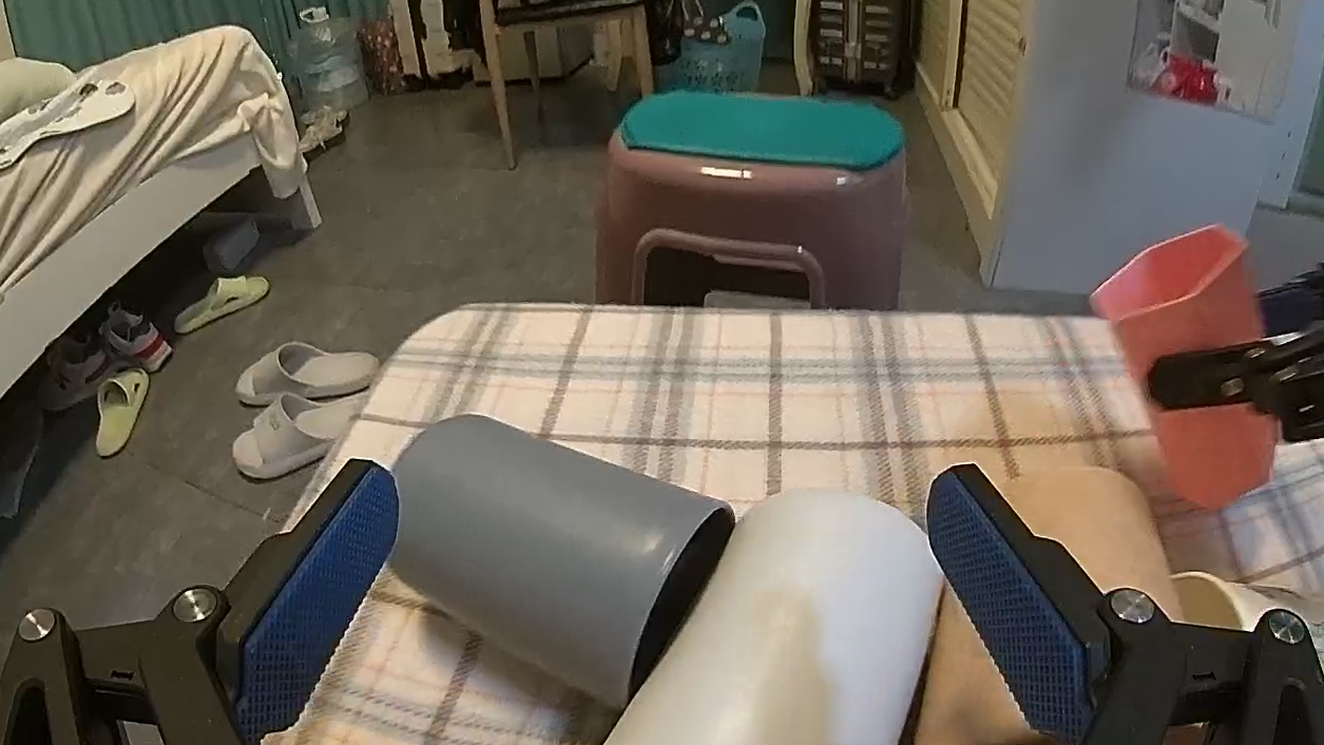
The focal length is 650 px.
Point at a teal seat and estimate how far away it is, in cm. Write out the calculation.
Position in the image: (840, 134)
Opposite edges: (625, 117), (903, 139)
Size in pixels = sqrt((903 - 625)^2 + (139 - 117)^2) = 279 px
Actual size ≈ 30.8 cm
Distance from the camera = focal length * actual size / size in pixels = 650 * 30.8 / 279 = 71.8 cm
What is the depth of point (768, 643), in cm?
13.3
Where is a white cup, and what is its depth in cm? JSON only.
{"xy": [758, 744], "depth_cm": 11.1}
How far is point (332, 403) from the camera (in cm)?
98.4
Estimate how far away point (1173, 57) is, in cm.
84.1
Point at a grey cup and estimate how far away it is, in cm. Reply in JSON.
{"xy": [570, 558], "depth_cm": 15.9}
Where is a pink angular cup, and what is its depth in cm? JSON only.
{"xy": [1173, 278], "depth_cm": 20.0}
